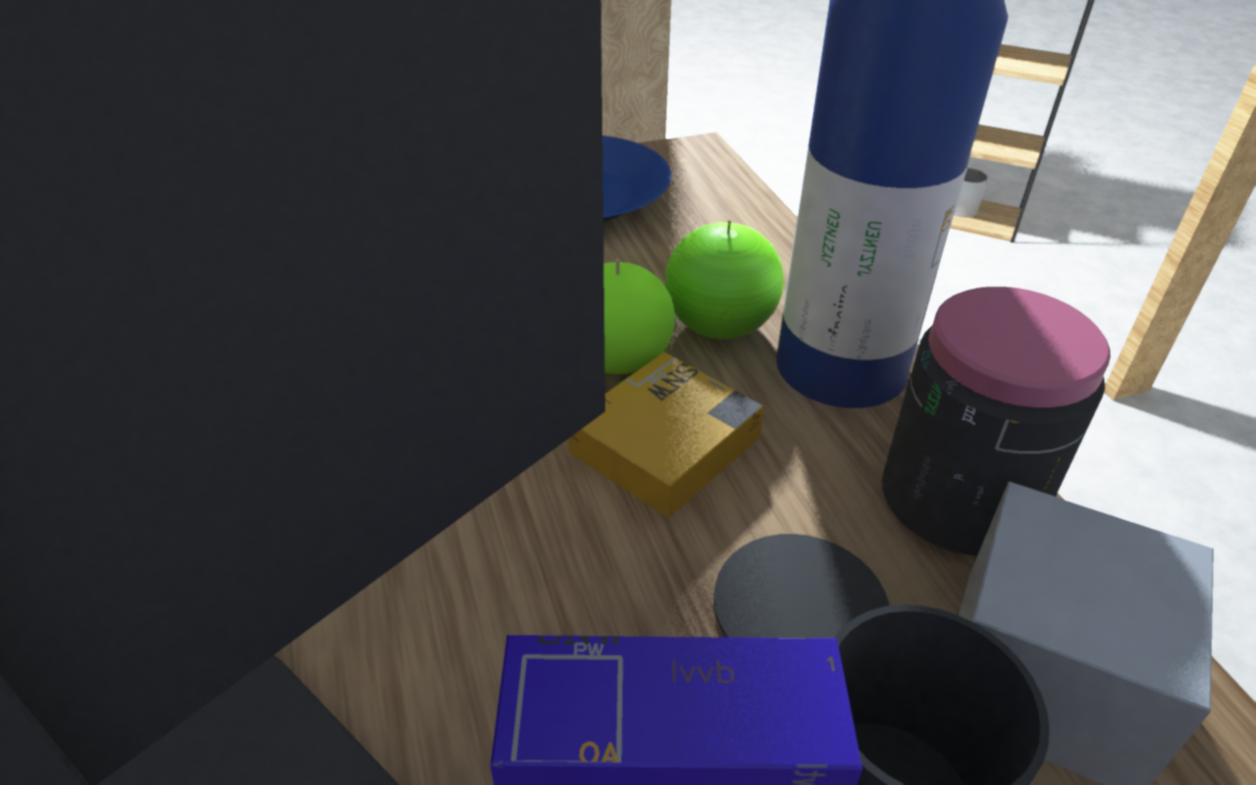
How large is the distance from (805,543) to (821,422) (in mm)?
104

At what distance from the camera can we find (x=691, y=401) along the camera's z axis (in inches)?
21.03

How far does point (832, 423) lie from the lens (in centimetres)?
56.1

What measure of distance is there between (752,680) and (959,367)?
0.232m

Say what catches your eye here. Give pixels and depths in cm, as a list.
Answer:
- box (1100, 629): 36.3 cm
- jar (991, 409): 41.7 cm

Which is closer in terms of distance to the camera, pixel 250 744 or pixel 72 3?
pixel 72 3

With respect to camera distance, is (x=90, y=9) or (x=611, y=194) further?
(x=611, y=194)

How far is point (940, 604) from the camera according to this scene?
458 millimetres

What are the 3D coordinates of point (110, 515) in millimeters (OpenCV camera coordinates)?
(-141, 34, 245)

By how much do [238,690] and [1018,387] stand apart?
0.379m

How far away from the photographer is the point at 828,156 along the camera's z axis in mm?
482

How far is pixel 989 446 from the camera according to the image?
427 millimetres

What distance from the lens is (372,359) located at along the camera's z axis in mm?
292

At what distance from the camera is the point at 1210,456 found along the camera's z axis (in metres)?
1.784

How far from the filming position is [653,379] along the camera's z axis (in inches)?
21.64

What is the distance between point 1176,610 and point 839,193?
0.255m

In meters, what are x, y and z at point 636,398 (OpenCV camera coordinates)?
(0.005, 0.004, 0.536)

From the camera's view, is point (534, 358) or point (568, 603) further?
point (568, 603)
